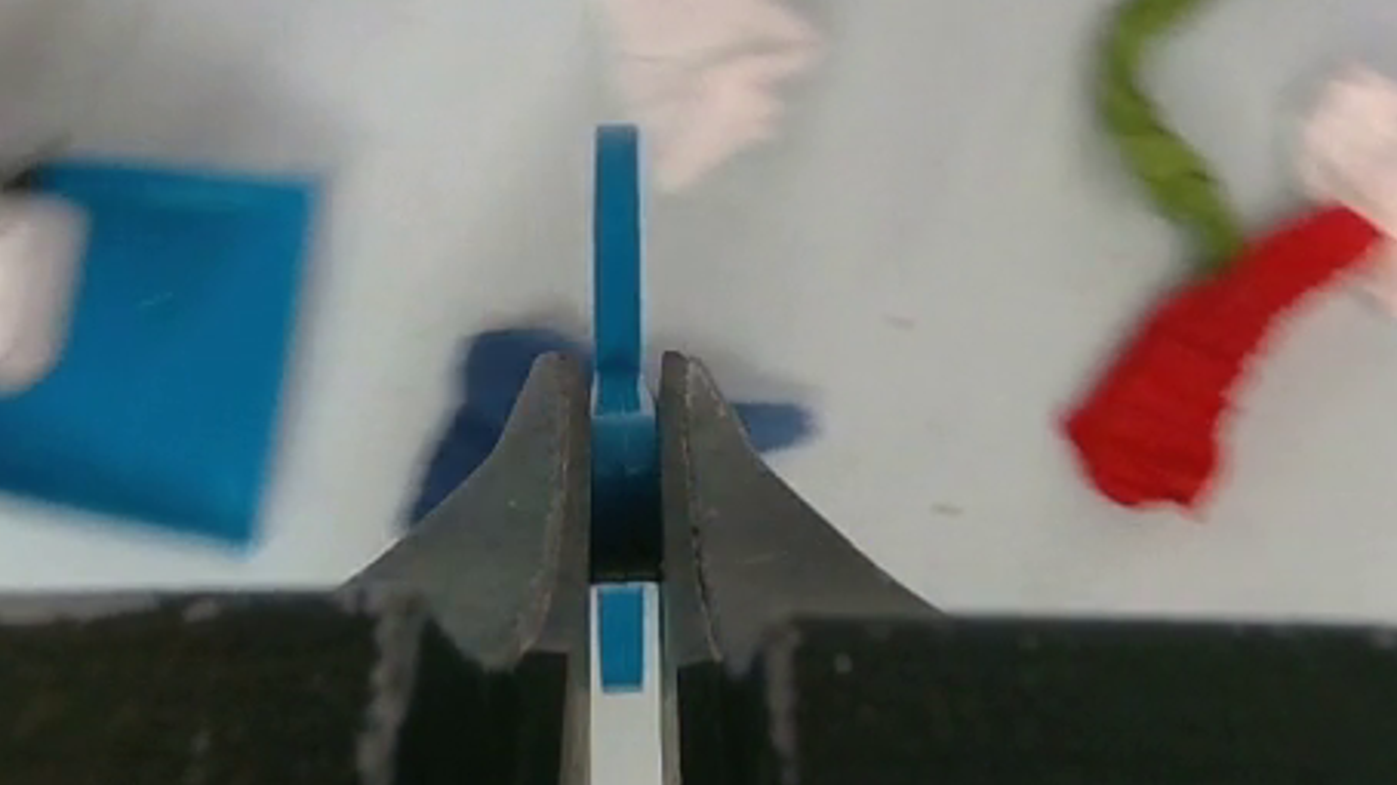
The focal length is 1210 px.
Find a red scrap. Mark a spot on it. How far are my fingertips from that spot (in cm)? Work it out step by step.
Where the fingertips would meet: at (622, 377), depth ≈ 14.9 cm
Red scrap: at (1143, 426), depth ≈ 35.4 cm
Ahead = object depth - fingertip depth = 35.4 - 14.9 = 20.5 cm
Right of the fingertips ≈ 15.3 cm
Down from the fingertips ≈ 3.8 cm
Straight-line distance = √(ahead² + right² + down²) = √(20.5² + 15.3² + 3.8²) = 25.9 cm
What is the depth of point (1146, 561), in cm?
35.9
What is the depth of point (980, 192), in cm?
40.2
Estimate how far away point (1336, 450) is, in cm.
35.7
